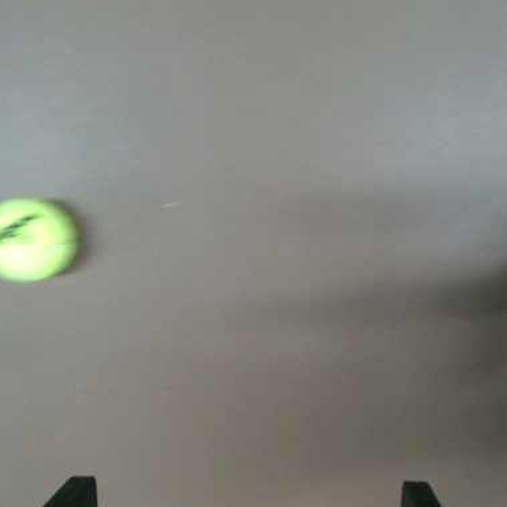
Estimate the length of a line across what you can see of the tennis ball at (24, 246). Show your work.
Real size ≈ 6.7 cm
Edge pixels: (24, 198), (24, 281)
Size in the image = 281 - 198 = 83 px
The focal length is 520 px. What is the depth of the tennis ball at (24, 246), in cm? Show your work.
Distance = focal length * real size / size in the image = 520 * 6.7 / 83 = 42.0 cm
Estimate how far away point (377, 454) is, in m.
0.57
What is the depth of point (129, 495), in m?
0.54
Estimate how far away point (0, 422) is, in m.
0.50
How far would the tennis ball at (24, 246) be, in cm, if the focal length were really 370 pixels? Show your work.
Distance = focal length * real size / size in the image = 370 * 6.7 / 83 = 29.9 cm
